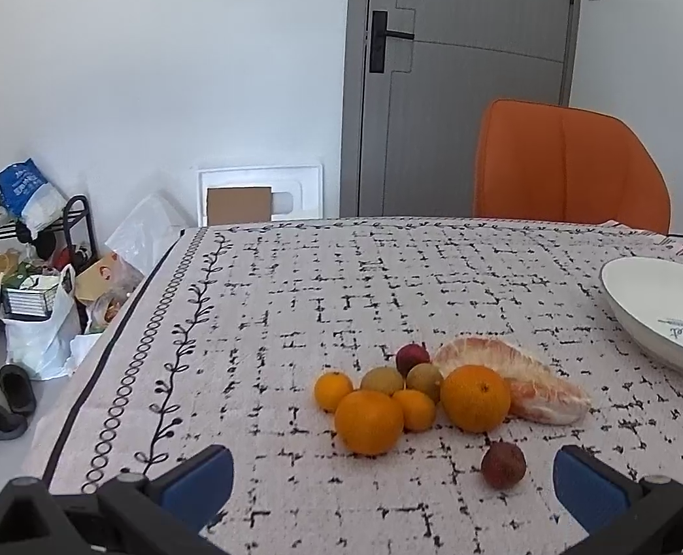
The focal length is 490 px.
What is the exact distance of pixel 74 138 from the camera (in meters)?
1.641

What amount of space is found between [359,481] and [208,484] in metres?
0.148

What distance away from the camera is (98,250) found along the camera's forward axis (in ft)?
5.959

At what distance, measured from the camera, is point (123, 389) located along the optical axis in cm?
30.7

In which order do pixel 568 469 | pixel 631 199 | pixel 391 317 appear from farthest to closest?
pixel 631 199 > pixel 391 317 > pixel 568 469

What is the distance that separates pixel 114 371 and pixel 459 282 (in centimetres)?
31.2

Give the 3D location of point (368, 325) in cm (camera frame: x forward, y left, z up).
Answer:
(38.0, -2.1, -3.7)

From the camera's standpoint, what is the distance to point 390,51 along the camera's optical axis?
1.621 m

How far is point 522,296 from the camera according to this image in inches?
16.78

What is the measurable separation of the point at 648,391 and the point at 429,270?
240 mm

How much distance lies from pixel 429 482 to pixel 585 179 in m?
0.865

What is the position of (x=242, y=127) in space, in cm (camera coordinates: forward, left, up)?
(170.6, 36.8, 55.3)

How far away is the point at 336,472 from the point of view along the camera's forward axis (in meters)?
0.248

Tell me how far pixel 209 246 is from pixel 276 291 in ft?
0.464

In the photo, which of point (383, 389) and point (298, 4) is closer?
point (383, 389)

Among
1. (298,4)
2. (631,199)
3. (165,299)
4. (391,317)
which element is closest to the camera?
(391,317)

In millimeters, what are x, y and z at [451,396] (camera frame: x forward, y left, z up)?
(270, -63, -68)

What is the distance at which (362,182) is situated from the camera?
1817 millimetres

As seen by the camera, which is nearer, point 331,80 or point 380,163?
point 331,80

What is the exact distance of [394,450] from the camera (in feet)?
0.874

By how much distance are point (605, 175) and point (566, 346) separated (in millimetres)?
706

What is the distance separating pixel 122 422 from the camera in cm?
27.9
